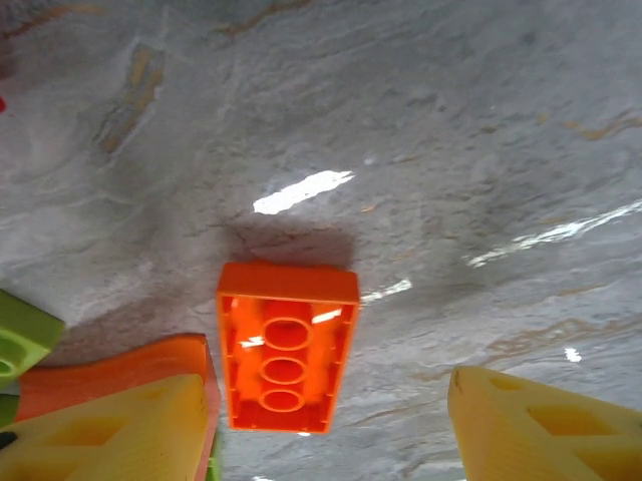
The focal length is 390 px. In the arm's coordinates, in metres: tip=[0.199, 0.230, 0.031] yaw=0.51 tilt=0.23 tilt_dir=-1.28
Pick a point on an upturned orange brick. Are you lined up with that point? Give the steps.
Upturned orange brick: pixel (288, 346)
Spot straight below the gripper: (328, 349)
Gap right in the picture ≈ -0.010 m
Gap up in the picture ≈ 0.006 m
Picture right, in the arm's axes = (cos(yaw), sin(yaw)) = (cos(0.51), sin(0.51)) = (0.873, 0.488)
Picture up, in the arm's axes = (-sin(yaw), cos(yaw)) = (-0.488, 0.873)
Move = gap right * picture right + gap up * picture up = -0.010 * (0.873, 0.488) + 0.006 * (-0.488, 0.873) = (-0.012, 0.000) m
Target = tip + move = (0.199, 0.230) + (-0.012, 0.000) = (0.187, 0.230) m
Distance to move = sqrt((-0.012)^2 + 0.000^2) = 0.012 m
Lined up (within 0.02 m)? 0.012 < 0.02, so yes
